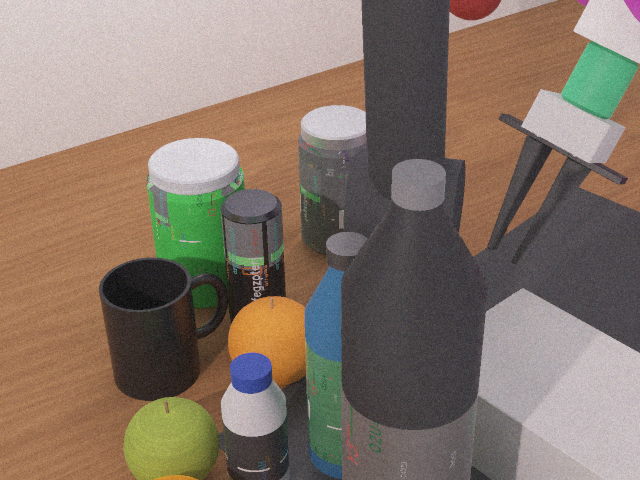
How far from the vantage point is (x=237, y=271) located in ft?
2.940

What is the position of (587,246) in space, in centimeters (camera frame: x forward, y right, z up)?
(105.3, 27.5, -0.7)

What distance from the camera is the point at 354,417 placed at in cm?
64.4

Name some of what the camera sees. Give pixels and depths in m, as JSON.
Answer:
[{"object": "jar", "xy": [327, 169], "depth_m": 0.983}]

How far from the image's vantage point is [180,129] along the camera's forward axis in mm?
1280

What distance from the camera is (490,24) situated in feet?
5.053

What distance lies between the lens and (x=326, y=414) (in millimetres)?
764

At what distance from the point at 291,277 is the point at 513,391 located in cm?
31.5

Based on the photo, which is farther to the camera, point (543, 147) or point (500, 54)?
point (500, 54)

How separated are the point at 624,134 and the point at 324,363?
0.668 m

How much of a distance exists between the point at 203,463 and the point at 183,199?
0.821ft

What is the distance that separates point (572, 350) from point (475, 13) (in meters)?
0.530

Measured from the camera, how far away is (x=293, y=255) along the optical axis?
1.049 meters

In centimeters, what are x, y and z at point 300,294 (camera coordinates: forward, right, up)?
(99.5, -1.9, -5.3)

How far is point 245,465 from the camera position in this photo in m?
0.760

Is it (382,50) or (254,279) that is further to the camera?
(254,279)

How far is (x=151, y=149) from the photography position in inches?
48.76
